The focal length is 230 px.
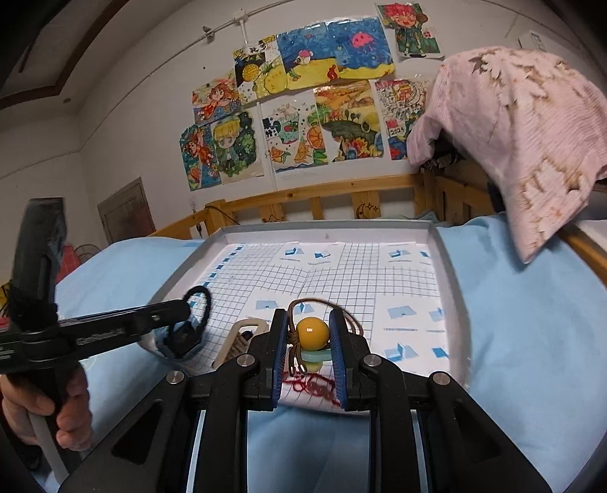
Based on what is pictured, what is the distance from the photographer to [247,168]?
108.5cm

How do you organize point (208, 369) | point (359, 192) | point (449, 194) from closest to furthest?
point (208, 369), point (449, 194), point (359, 192)

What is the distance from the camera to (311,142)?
3.151 feet

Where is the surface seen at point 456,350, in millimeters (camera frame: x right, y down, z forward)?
(122, 76, 147)

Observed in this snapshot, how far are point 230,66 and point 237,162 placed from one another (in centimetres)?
54.8

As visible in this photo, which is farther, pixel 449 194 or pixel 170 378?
pixel 449 194

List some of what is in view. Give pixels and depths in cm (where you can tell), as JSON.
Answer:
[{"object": "yellow bead", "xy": [312, 333], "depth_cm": 11.1}, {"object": "pink cloth", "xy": [531, 133]}, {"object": "brown cord bracelet", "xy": [323, 303]}]

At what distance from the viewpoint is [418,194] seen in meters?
0.882

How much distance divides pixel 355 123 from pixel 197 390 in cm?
104.9

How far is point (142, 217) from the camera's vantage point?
1.425m

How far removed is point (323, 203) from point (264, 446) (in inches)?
39.17

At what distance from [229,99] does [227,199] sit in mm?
543

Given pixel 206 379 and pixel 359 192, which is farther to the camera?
pixel 359 192

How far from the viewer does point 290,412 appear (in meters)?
0.147

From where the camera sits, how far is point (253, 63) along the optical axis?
0.829 metres

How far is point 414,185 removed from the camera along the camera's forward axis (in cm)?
87.5

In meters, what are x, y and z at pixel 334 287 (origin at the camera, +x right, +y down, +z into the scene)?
(0.032, 0.035, 0.256)

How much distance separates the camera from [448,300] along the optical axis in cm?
19.3
